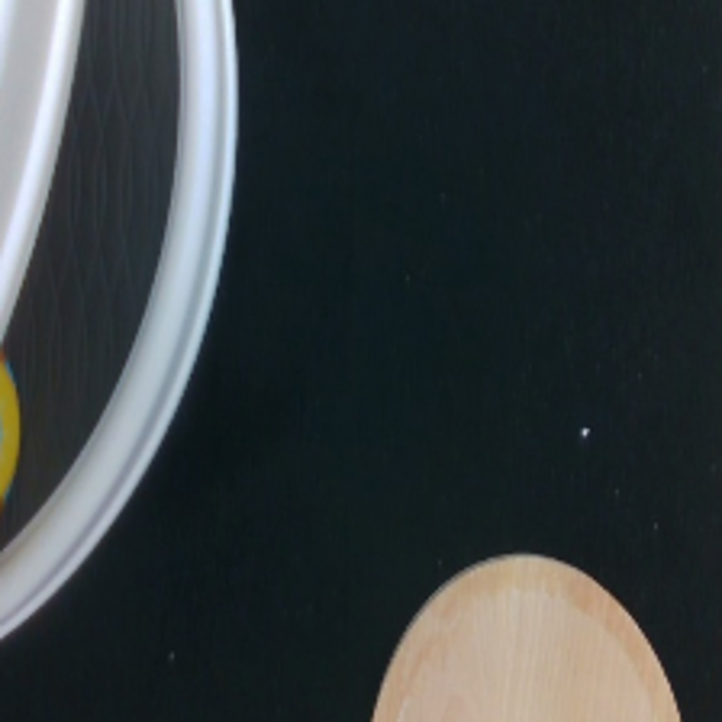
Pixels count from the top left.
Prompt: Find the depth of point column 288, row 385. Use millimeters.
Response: approx. 306 mm

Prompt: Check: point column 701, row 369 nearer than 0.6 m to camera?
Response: yes

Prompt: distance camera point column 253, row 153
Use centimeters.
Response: approx. 30.8 cm

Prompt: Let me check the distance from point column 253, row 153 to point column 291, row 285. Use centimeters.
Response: approx. 3.7 cm

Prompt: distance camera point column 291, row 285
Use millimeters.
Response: approx. 307 mm

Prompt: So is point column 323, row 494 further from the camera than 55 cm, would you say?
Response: no

